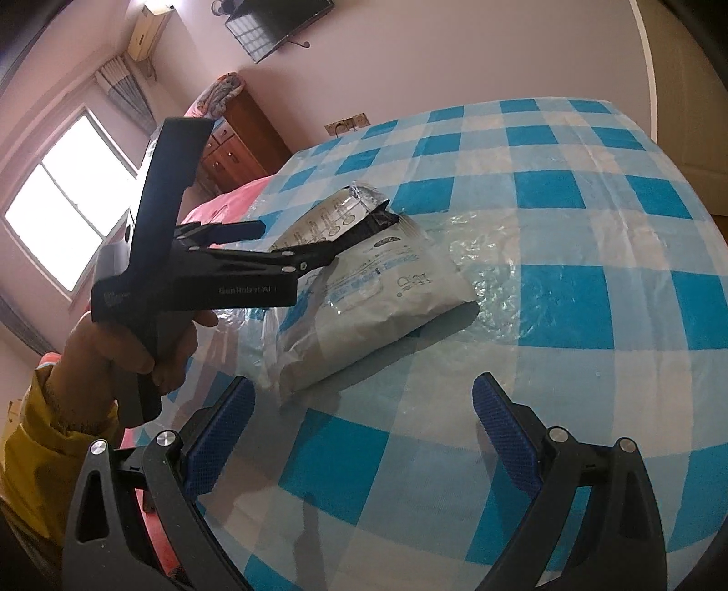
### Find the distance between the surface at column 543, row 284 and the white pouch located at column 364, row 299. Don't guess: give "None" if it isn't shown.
about 10.7 centimetres

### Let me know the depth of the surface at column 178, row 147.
about 9.7 centimetres

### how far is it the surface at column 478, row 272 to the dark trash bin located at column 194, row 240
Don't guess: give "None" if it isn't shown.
None

